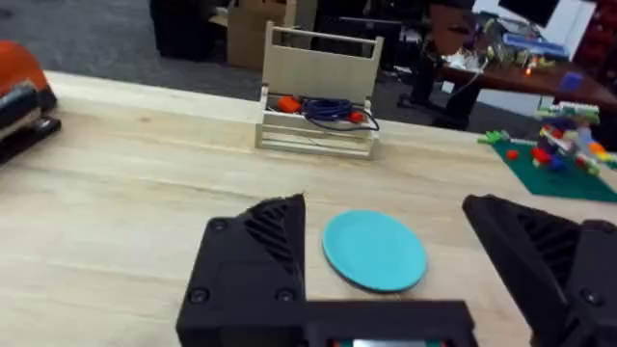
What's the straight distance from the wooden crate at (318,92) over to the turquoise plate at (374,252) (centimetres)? Approximately 30.9 cm.
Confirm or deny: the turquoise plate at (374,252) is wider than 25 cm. No.
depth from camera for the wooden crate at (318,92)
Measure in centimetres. Approximately 59.2 cm.
